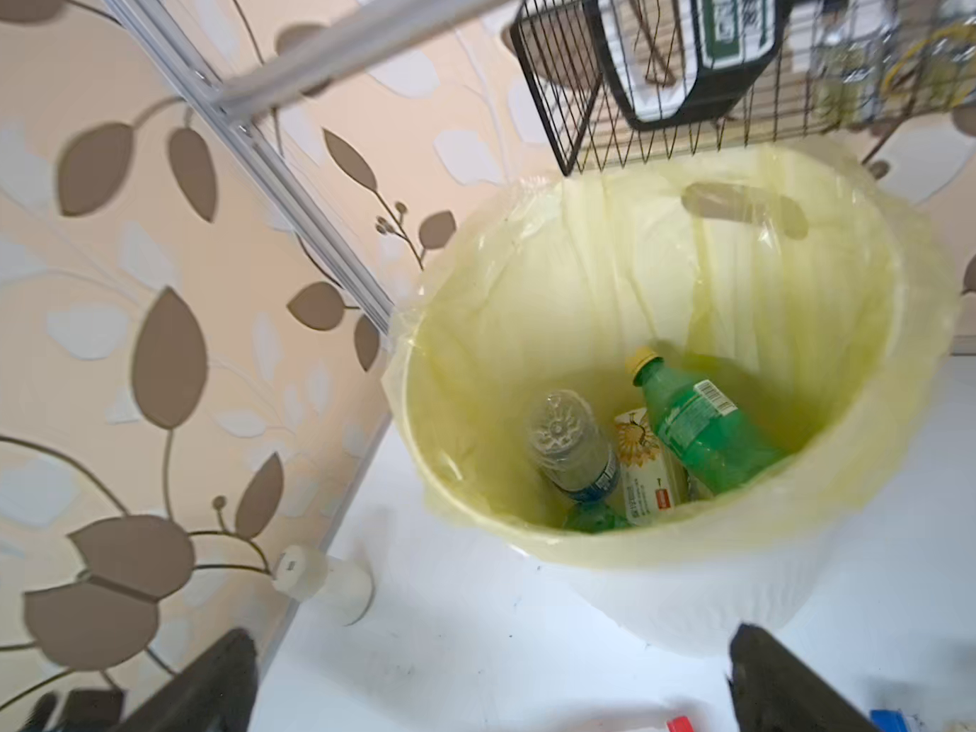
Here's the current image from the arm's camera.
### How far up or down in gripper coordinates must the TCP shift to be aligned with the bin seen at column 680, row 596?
It's 113 millimeters down in the gripper's frame.

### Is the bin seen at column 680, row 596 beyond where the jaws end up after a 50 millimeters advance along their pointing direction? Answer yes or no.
yes

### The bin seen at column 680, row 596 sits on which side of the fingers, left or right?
Looks like right.

